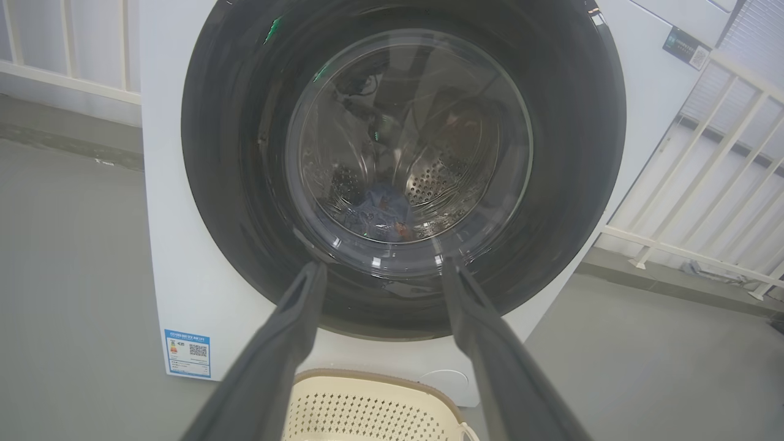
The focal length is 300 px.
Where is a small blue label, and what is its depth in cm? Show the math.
Position in the image: (187, 351)
Endpoints: (167, 351), (210, 357)
Apparent size = sqrt((210 - 167)^2 + (357 - 351)^2) = 43 px
Real size: about 6.8 cm
Depth = focal length * real size / apparent size = 300 * 6.8 / 43 = 47.4 cm
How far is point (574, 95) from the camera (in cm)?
29.5
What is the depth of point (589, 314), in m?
1.040
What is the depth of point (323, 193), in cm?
38.2
